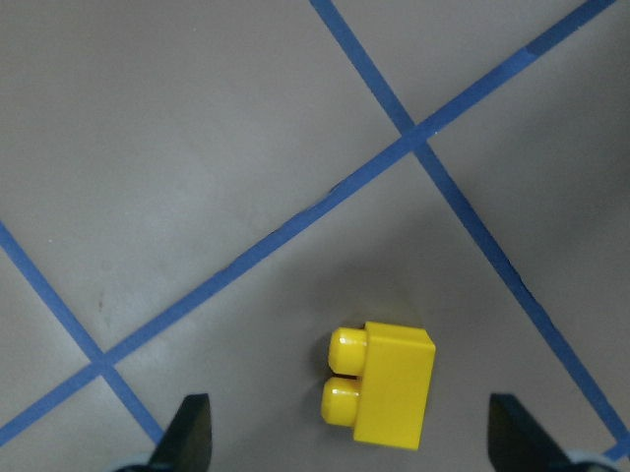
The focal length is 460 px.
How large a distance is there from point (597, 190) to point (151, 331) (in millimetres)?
281

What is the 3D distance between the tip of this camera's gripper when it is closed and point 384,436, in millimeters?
111

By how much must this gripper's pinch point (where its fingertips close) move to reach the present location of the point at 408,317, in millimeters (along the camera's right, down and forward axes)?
(43, -9, 118)

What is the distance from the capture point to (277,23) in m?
0.262

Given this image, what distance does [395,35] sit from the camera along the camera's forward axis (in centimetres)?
26.0

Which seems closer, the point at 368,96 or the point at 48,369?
the point at 368,96

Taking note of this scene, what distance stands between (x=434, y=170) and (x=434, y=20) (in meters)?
0.085

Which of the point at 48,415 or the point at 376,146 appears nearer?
the point at 376,146

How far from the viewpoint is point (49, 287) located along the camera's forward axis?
28.1cm

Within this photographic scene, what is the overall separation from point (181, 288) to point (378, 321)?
0.122 metres

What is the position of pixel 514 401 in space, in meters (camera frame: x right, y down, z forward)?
(0.059, 0.049, 0.137)

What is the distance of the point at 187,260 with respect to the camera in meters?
0.277

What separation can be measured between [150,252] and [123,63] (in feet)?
0.367

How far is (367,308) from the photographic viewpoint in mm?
278

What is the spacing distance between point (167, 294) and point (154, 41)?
149 millimetres

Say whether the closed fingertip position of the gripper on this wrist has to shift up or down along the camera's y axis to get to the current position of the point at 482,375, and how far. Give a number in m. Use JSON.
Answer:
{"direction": "down", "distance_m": 0.027}

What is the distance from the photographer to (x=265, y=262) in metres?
0.276

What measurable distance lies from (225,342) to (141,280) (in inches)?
2.53

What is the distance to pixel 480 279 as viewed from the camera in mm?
274

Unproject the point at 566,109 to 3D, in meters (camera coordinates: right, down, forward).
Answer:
(0.143, -0.074, 0.263)

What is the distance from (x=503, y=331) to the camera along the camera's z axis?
0.278 metres

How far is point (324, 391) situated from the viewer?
26.5 cm

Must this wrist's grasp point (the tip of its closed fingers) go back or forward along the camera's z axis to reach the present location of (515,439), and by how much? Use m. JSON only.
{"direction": "back", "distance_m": 0.034}

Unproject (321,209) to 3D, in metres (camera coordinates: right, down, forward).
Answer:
(0.002, -0.017, 0.272)
